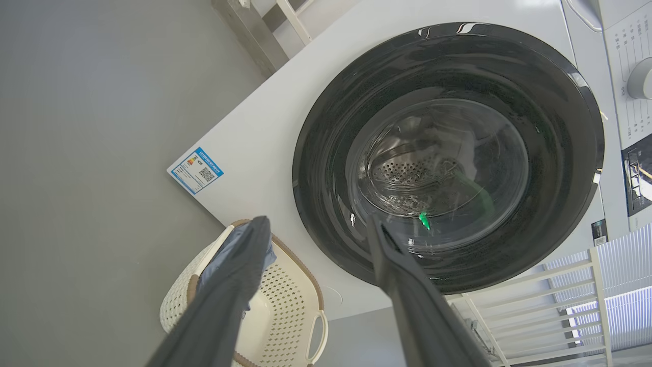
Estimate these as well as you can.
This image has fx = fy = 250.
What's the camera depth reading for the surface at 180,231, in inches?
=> 19.8 inches
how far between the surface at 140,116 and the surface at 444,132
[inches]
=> 24.2 inches
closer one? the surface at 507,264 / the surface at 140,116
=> The surface at 507,264
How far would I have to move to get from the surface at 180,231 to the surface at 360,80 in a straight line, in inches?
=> 17.5 inches
